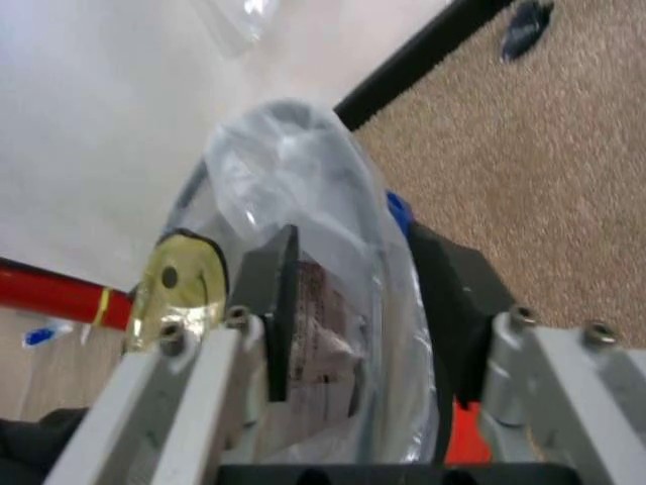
Looking at this photo, what's the depth of the spot at column 26, row 294? Tell me briefly.
=> I'd say 0.74 meters.
Compute the depth of the spot at column 193, row 146 in camera coordinates. Tell me briefly.
=> Roughly 0.51 meters from the viewpoint.
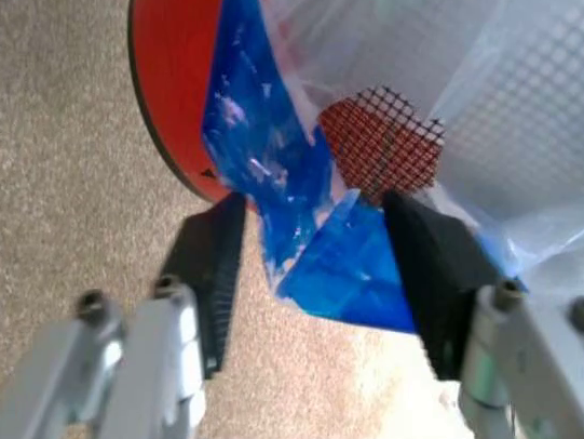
Looking at this photo, what's the depth of the spot at column 335, row 346? Tell me briefly.
=> I'd say 0.58 meters.
Compute the depth of the spot at column 123, row 275 in camera coordinates. Tell me briefly.
=> Roughly 0.33 meters from the viewpoint.
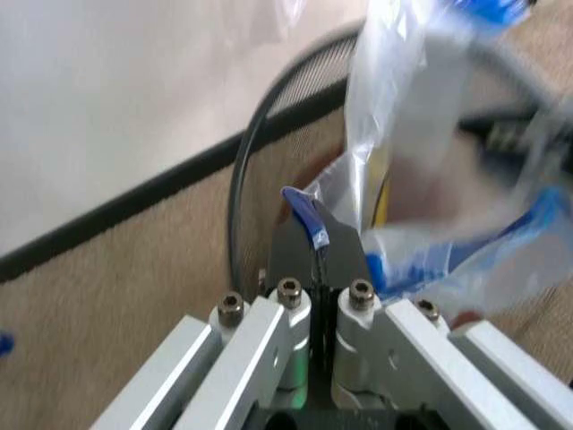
Looking at this photo, what's the depth of the spot at column 352, row 260? Tell me briefly.
=> I'd say 0.10 meters.
Compute the depth of the spot at column 151, row 230 in camera coordinates. Tell me briefly.
=> Roughly 0.56 meters from the viewpoint.
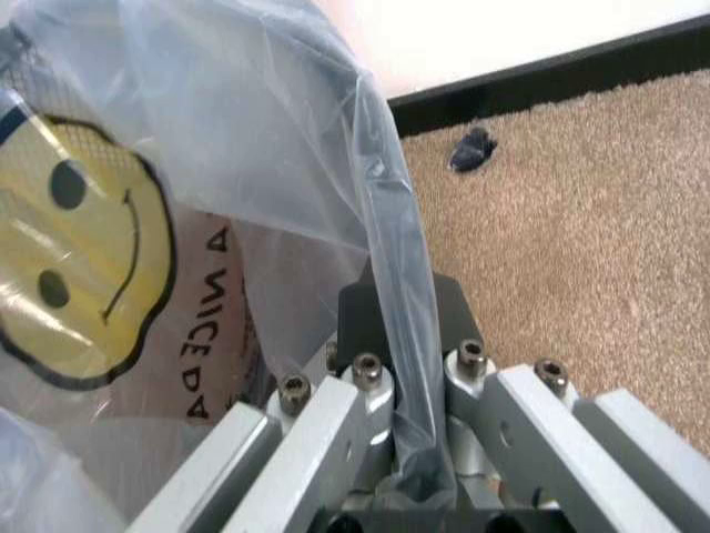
Looking at this photo, what's the depth of the spot at column 425, row 309? Tell me briefly.
=> I'd say 0.09 meters.
Compute the depth of the spot at column 336, row 409 in camera coordinates. Tell me briefly.
=> Roughly 0.08 meters from the viewpoint.
